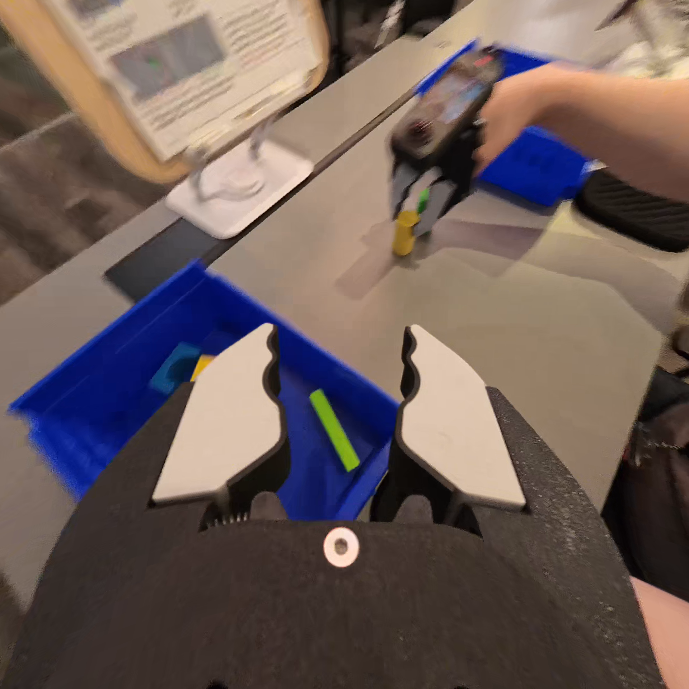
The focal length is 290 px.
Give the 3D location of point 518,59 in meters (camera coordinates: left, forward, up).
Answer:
(-0.311, 0.519, 0.512)

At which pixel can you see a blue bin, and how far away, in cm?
[93,376], 29.3 cm

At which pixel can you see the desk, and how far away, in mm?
(484,335), 390 mm

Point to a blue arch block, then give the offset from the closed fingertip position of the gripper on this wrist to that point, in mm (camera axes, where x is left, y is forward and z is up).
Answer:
[175,367], offset (203, 204, -35)

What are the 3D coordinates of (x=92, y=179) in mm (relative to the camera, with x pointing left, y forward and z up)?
(1425, 1632, 929)

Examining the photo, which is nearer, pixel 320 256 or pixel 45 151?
pixel 320 256

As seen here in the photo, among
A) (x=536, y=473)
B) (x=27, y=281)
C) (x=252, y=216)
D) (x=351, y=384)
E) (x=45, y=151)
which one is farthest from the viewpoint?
(x=45, y=151)

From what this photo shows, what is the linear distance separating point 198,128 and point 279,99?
11.7 cm

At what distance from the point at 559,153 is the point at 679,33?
0.762m

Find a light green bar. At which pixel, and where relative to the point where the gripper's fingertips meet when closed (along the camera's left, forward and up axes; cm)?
[333, 429], offset (1.0, 16.5, -9.8)

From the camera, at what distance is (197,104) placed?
331 millimetres

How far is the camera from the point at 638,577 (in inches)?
14.67

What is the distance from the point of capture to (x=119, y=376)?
317 millimetres

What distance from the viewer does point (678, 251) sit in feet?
1.448

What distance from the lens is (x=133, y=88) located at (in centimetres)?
29.0

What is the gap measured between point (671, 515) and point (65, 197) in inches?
97.51

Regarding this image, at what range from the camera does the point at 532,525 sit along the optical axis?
0.186 ft

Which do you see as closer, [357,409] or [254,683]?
[254,683]

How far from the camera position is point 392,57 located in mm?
711

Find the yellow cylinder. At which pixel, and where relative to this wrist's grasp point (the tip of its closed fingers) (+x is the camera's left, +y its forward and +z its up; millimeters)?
(404, 233), offset (-85, 262, 149)

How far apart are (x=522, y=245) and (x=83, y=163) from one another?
7.801 ft

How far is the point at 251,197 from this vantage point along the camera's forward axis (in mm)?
503
